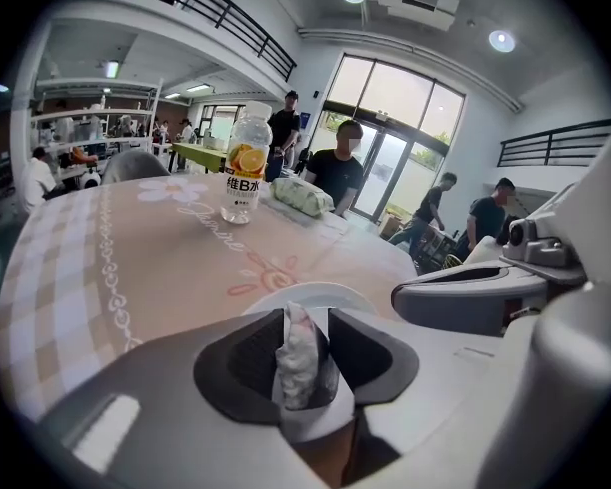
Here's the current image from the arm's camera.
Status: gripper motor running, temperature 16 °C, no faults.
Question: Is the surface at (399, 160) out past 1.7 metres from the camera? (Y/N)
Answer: Y

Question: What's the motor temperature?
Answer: 16 °C

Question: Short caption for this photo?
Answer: Robot gripper at a cloth-covered table

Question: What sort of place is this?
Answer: It's a large, bright indoor room with tall windows, railings above and several people.

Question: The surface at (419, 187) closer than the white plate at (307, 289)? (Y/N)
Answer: N

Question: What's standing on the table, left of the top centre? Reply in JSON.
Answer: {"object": "plastic bottle with an orange on its label"}

